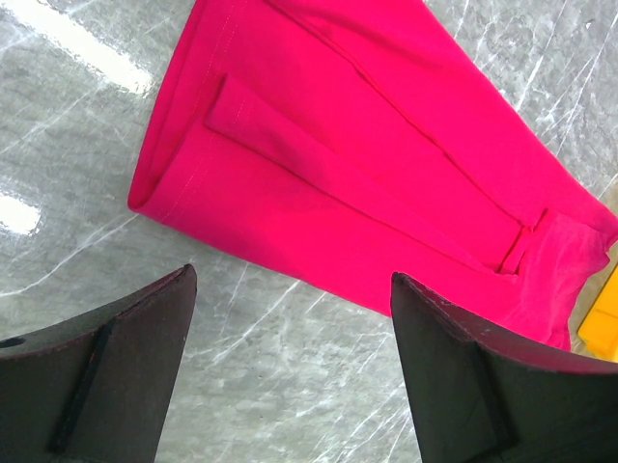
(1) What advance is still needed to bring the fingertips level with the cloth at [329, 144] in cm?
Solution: approximately 15.9 centimeters
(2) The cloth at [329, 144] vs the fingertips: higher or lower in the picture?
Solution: higher
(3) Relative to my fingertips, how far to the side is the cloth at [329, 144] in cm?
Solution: 2.1 centimeters to the right
